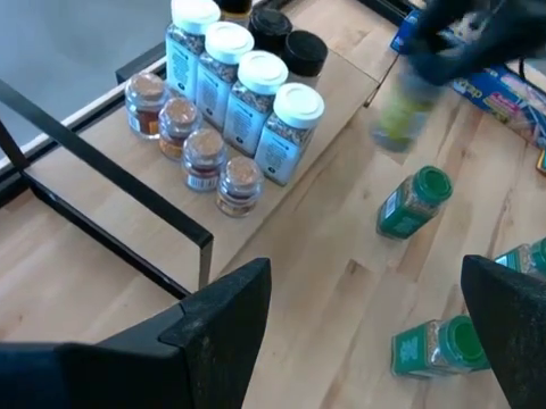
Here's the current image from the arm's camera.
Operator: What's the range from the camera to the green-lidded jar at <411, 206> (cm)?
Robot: 41.5 centimeters
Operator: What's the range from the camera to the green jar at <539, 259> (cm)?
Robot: 41.2 centimeters
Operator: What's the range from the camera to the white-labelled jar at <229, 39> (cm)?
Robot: 34.1 centimeters
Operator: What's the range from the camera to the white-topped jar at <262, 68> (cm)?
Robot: 33.3 centimeters
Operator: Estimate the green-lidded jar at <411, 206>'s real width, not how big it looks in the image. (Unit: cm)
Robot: 5.2 centimeters
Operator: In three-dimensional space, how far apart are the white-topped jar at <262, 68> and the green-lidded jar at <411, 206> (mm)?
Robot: 213 millimeters
